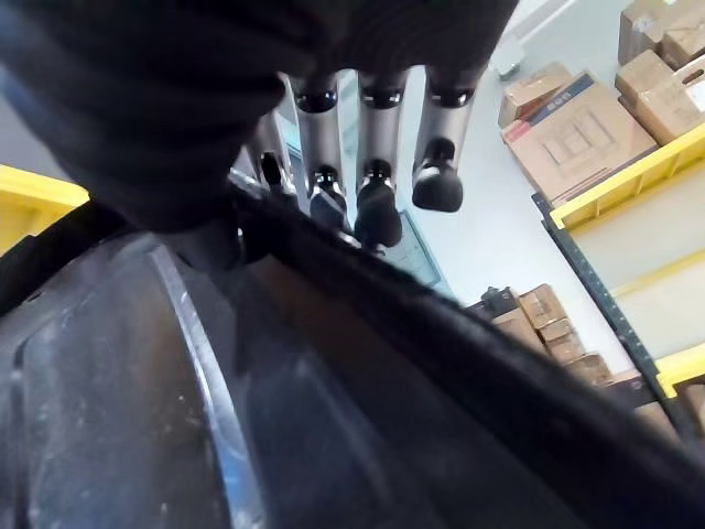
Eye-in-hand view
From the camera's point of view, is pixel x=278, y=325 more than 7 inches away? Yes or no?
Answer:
no
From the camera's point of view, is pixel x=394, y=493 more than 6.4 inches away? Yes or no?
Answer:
no
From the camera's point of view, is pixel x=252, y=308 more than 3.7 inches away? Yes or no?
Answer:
yes
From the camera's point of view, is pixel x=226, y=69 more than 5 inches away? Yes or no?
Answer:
no
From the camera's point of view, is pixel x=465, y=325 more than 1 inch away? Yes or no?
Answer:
yes
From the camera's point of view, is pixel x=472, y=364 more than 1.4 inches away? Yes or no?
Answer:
yes
